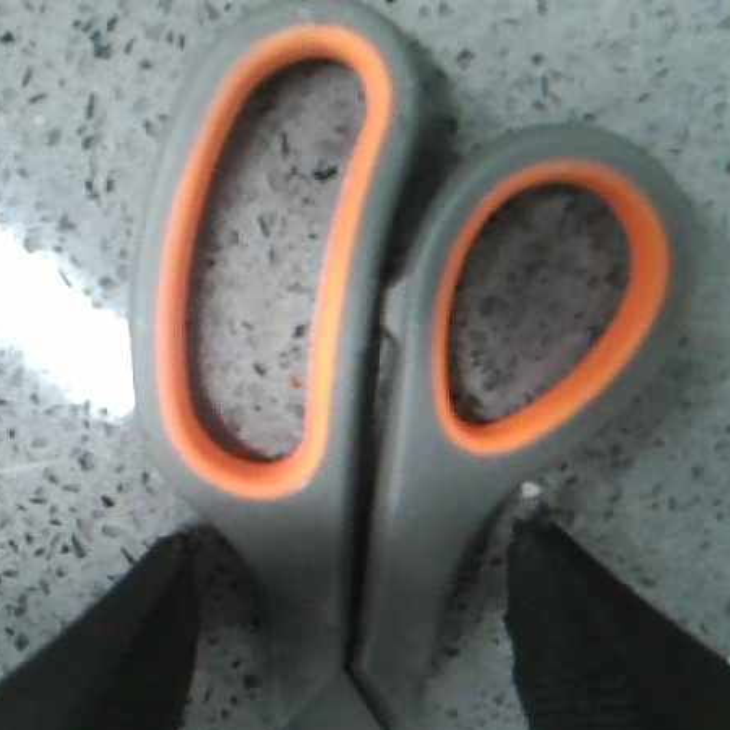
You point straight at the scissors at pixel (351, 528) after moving 0.2 centimeters to the left and 0.8 centimeters up.
